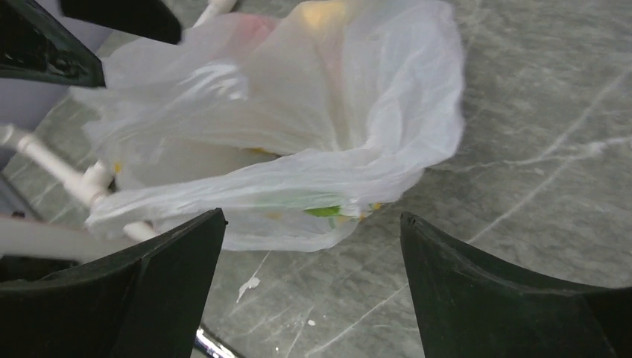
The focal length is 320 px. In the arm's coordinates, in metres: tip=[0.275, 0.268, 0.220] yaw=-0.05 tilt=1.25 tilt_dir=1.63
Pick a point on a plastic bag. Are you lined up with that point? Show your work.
Plastic bag: pixel (298, 112)
Spot straight below the gripper: (375, 263)
Error right in the picture ~ -0.042 m
Error up in the picture ~ 0.114 m
Picture right, in the arm's axes = (cos(yaw), sin(yaw)) = (cos(-0.05), sin(-0.05)) = (0.999, -0.050)
Picture up, in the arm's axes = (-sin(yaw), cos(yaw)) = (0.050, 0.999)
Move = error right * picture right + error up * picture up = -0.042 * (0.999, -0.050) + 0.114 * (0.050, 0.999) = (-0.036, 0.116) m
Goal = tip + move = (0.275, 0.268) + (-0.036, 0.116) = (0.239, 0.384) m
Distance to move = sqrt((-0.036)**2 + 0.116**2) = 0.121 m
Lined up (within 0.02 m)? 0.121 >= 0.02, so no
